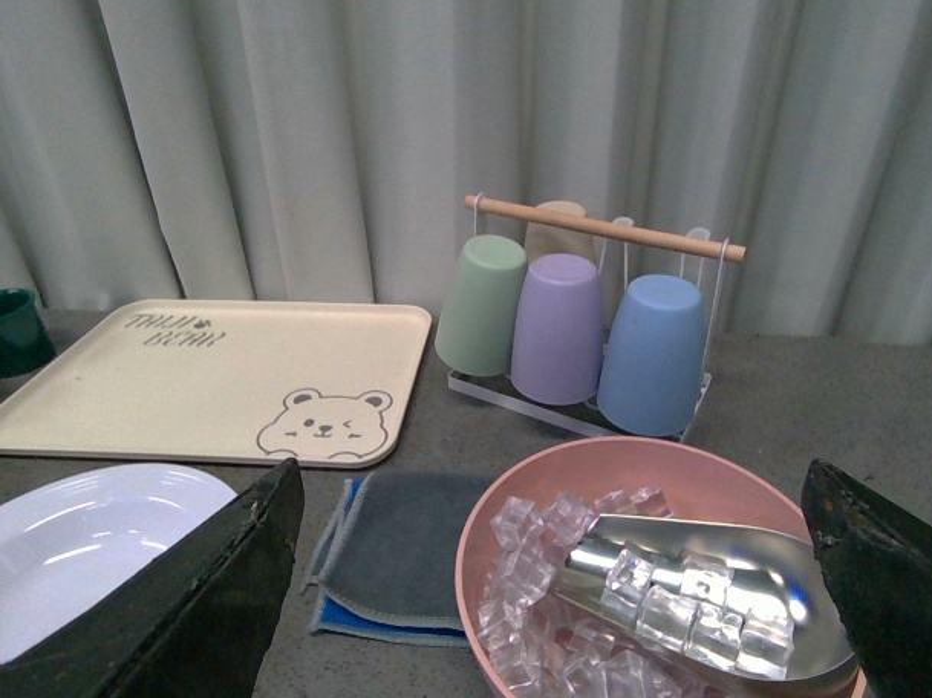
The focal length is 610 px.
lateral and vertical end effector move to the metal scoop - 5.4 inches to the right, 7.4 inches down
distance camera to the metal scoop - 12.0 inches
